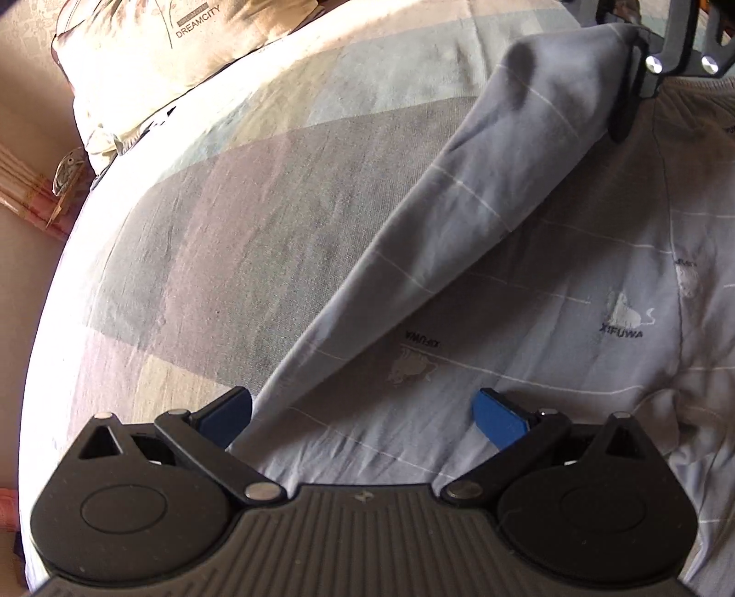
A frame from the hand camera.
In camera coordinates, the spot at pixel [514, 386] has a depth of fifteen centimetres.
The camera sees the spot at pixel [626, 301] at a depth of thirteen centimetres.
The picture puts the spot at pixel [542, 243] at a depth of sixteen centimetres.
Comparing the spot at pixel [268, 175] and the spot at pixel [462, 392], the smaller distance from the camera belongs to the spot at pixel [462, 392].
From where the picture was taken, the spot at pixel [491, 118] is about thirteen centimetres away.
The camera sees the spot at pixel [536, 171] at a depth of thirteen centimetres.
